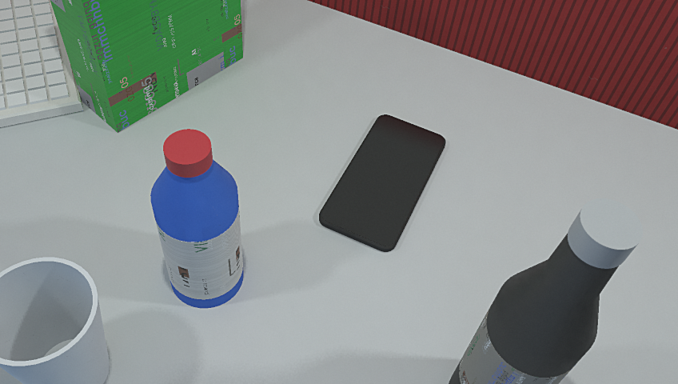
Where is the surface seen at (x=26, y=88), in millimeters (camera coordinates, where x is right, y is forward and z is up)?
(-304, 633, 101)

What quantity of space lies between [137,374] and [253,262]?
0.420ft

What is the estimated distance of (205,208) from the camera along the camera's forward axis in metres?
0.429

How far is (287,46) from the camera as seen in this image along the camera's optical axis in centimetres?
72.4

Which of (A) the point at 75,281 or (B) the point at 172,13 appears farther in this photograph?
(B) the point at 172,13

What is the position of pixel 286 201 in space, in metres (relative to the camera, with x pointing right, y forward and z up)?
(-0.048, 0.592, -0.008)

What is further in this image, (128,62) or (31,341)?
(128,62)

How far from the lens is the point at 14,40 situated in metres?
0.669

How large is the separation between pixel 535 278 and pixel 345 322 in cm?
20.2

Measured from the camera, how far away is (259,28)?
73.8 centimetres

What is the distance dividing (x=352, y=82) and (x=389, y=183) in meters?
0.146

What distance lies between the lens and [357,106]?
67.4 cm

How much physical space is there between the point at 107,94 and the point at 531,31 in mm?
625

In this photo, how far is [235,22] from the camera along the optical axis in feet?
2.166

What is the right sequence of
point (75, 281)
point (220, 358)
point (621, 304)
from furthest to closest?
point (621, 304), point (220, 358), point (75, 281)

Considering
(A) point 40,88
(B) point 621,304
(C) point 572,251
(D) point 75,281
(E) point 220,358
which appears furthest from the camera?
(A) point 40,88

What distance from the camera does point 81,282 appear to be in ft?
1.417

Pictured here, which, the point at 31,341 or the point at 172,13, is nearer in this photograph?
the point at 31,341

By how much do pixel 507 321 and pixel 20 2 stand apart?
621mm

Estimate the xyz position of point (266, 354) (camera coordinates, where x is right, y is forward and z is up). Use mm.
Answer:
(-56, 501, -125)

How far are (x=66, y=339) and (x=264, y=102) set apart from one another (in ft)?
0.977

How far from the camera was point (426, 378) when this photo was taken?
499mm

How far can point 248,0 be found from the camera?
76.8 cm
